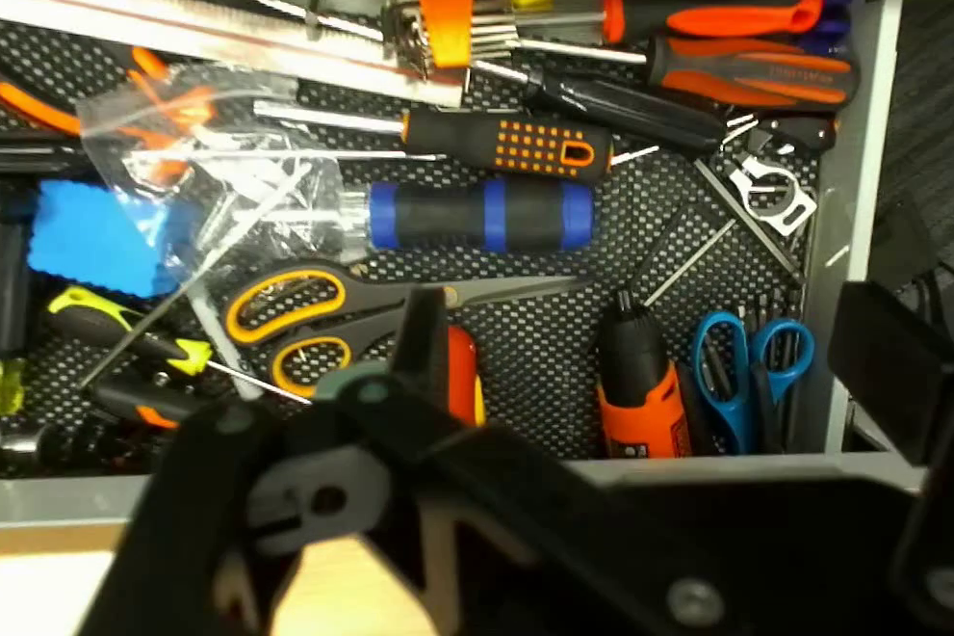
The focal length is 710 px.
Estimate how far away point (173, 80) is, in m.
0.402
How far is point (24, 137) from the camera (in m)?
0.381
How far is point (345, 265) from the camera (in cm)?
45.1
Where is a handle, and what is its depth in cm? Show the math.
Position in the image: (505, 143)
Endpoints: (405, 125), (610, 158)
Size in pixels = √((610 − 405)² + (158 − 125)²) = 208 px
True size ≈ 12.5 cm
Depth = focal length × true size ÷ size in pixels = 710 × 12.5 ÷ 208 = 42.7 cm
